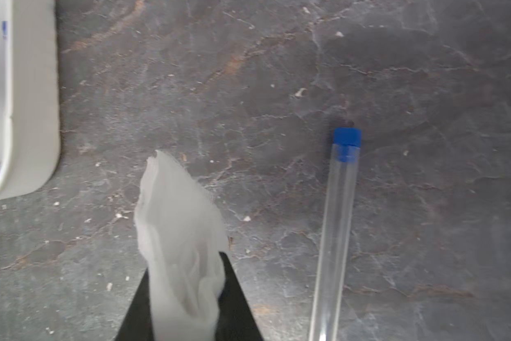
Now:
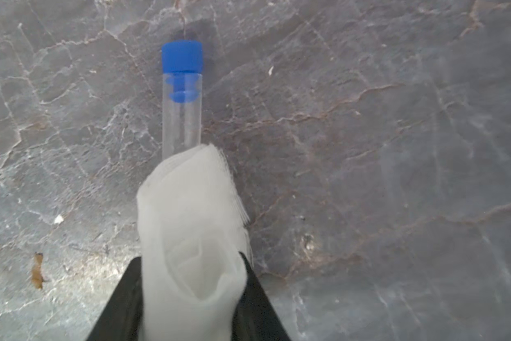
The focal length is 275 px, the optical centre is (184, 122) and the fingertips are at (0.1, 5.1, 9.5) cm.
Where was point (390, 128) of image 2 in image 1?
[500, 206]
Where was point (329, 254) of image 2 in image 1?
[446, 287]
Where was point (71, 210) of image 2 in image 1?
[256, 214]
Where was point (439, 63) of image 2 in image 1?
out of view
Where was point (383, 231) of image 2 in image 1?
[493, 280]
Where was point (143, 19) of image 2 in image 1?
[319, 110]
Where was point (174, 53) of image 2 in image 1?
[342, 133]
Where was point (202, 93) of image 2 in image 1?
[358, 159]
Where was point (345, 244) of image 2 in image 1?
[460, 283]
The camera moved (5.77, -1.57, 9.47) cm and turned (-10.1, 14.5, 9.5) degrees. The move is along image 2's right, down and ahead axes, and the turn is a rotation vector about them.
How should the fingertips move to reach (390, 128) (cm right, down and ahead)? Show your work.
Same point in image 1: (500, 206)
Lens distortion: small, but non-square pixels can throw off triangulation
Depth by eye ~ 10.8 cm
Right of the camera = (x - centre x) * depth / focal length = (390 - 184) * 10.8 / 275 = 8.1 cm
Down from the camera = (y - centre y) * depth / focal length = (128 - 122) * 10.8 / 275 = 0.2 cm
From the fingertips = (right, down, depth) - fingertips = (8.1, 0.2, 10.8) - (0.1, 5.1, 9.5) = (8.0, -4.9, 1.3) cm
Between the fingers? no
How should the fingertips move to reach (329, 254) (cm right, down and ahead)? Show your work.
Same point in image 1: (446, 287)
Lens distortion: small
With the camera's turn undone = (446, 287) rotated by (10.1, -14.5, -9.5) degrees = (340, 176)
Parallax in y = 176 - 254 = -78 px
Pixels from centre = 176 - 122 = 54 px
Depth = (focal length * move down - pixels from centre * move ahead) / parallax = (275 * (-1.57) - 54 * 9.47) / (-78) = (-431.75 - 511.38) / (-78) = -943.13 / (-78) = 12.1 cm
Right of the camera ~ 6.4 cm
Down from the camera ~ 5.5 cm
From the fingertips = (right, down, depth) - fingertips = (6.4, 5.5, 12.1) - (0.1, 5.1, 9.5) = (6.3, 0.4, 2.6) cm
Between the fingers? no
